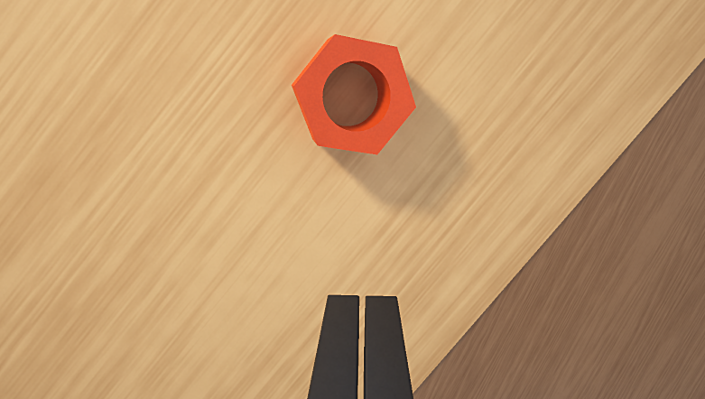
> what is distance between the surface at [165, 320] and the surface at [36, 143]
Somewhere around 8.3cm.
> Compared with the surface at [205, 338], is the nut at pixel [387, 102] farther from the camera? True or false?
false
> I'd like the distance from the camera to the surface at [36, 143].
The depth is 17.2cm.
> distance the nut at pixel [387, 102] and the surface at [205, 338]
I'd say 12.3cm.
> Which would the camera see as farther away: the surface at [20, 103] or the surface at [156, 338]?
Looks like the surface at [156, 338].
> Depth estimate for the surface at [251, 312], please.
It's 20.2cm away.
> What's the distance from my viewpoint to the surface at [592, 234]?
22.3cm, roughly.
